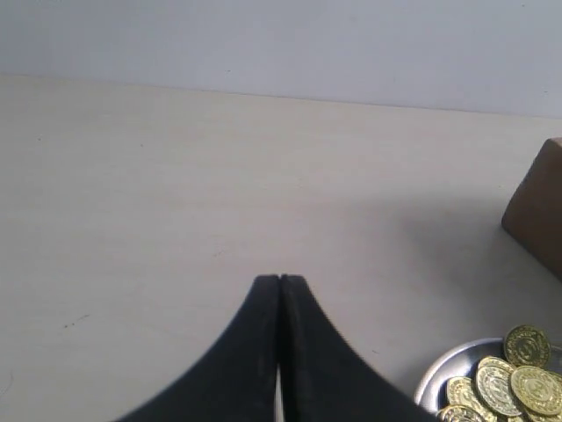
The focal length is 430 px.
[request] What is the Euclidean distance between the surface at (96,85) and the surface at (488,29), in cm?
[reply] Approximately 57.5 cm.
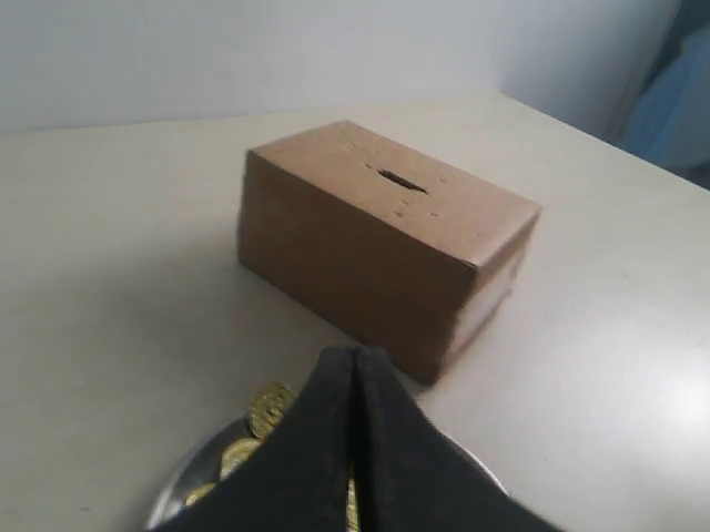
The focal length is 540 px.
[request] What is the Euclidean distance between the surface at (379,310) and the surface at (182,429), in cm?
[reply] Approximately 14.8 cm.
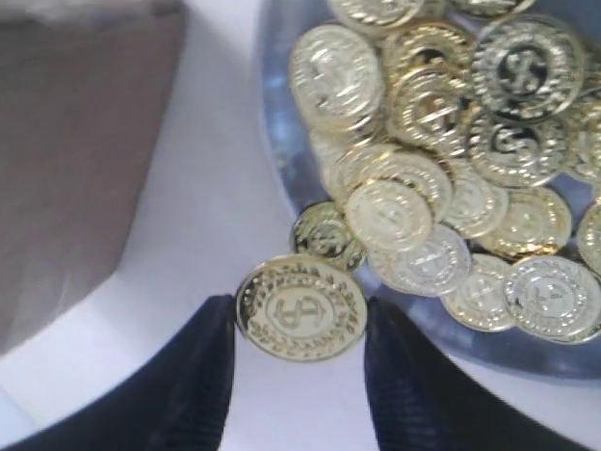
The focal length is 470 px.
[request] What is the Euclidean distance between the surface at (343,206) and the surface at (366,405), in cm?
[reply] Approximately 12.8 cm.
